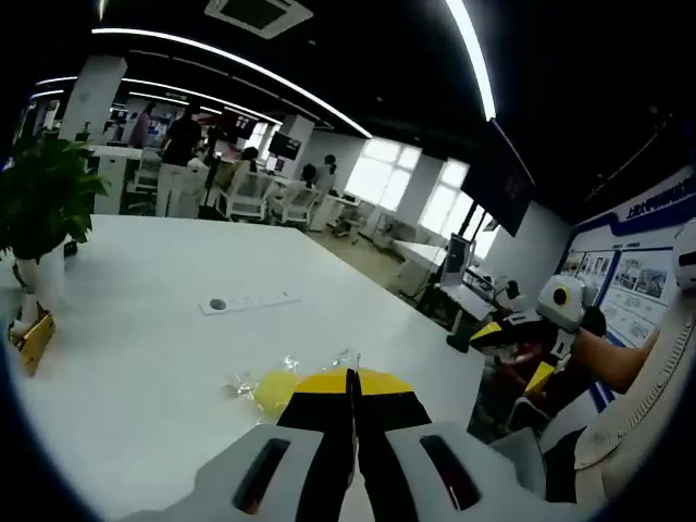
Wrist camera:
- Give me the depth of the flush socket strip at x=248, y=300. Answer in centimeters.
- 54.8 cm.
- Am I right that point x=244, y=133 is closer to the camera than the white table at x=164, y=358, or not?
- Nope.
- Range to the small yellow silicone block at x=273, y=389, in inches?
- 12.1 in.
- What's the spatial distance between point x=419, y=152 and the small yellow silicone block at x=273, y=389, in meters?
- 5.756 m.
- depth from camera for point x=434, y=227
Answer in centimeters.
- 494.5 cm.
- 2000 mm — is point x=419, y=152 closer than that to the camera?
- Nope.
